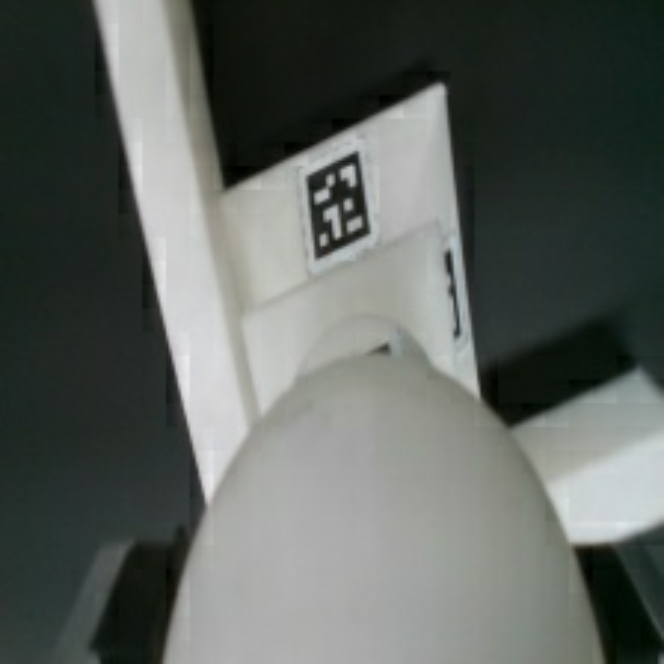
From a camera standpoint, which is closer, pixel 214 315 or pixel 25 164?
pixel 214 315

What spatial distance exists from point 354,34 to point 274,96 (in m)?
0.03

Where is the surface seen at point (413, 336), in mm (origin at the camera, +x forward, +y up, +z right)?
(125, -1, 21)

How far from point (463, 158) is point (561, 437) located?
0.07 meters

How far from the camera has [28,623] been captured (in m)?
0.22

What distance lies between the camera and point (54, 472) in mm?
205

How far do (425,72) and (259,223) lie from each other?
70 millimetres

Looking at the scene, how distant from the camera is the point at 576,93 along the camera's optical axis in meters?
0.18

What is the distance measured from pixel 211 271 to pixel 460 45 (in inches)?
4.00

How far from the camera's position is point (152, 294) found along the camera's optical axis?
0.19 m

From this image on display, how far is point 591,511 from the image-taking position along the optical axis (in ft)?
0.55

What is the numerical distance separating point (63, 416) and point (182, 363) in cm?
7.4

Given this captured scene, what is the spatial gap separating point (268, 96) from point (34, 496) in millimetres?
144

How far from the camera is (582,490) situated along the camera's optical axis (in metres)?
0.17

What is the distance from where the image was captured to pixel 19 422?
20.1 centimetres

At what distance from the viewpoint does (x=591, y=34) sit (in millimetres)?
173

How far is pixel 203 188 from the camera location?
0.16 meters

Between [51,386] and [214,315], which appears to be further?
[51,386]

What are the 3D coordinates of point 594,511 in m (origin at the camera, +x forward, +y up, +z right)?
(0.169, -0.037, 0.092)

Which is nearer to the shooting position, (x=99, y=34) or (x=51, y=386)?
(x=99, y=34)

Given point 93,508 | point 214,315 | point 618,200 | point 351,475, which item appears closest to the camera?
point 351,475

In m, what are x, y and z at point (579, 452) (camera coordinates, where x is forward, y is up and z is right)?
(0.173, -0.026, 0.090)

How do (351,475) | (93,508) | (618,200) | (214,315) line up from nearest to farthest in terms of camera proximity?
(351,475), (214,315), (618,200), (93,508)
